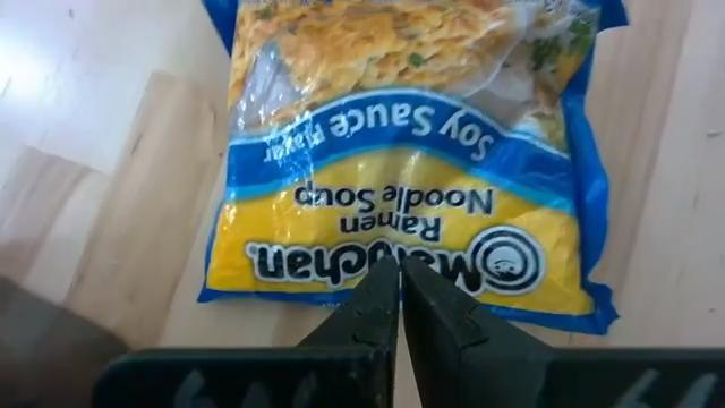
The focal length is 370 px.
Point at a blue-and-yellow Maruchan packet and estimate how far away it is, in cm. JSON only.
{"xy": [419, 136], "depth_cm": 11.4}
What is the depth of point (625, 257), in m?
0.142
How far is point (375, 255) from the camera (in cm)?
12.1
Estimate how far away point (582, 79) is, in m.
0.130
